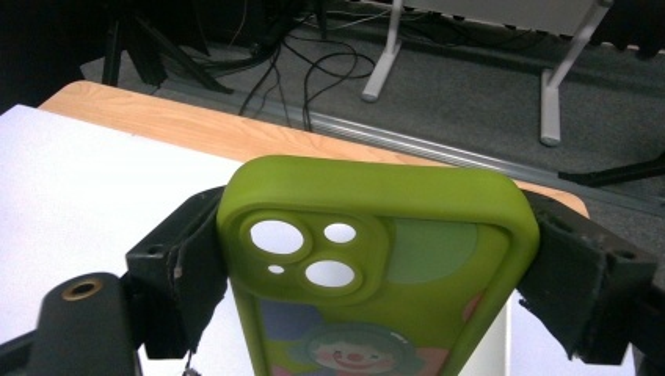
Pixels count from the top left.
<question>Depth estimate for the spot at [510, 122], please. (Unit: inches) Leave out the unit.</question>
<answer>56.6</answer>
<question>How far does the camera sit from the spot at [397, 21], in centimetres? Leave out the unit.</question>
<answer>152.1</answer>
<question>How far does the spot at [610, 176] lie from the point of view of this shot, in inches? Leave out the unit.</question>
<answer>45.5</answer>
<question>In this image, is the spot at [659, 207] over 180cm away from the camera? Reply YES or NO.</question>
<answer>NO.</answer>
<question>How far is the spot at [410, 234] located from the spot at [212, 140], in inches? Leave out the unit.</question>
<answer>18.3</answer>
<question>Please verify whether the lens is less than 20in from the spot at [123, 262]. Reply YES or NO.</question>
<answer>YES.</answer>
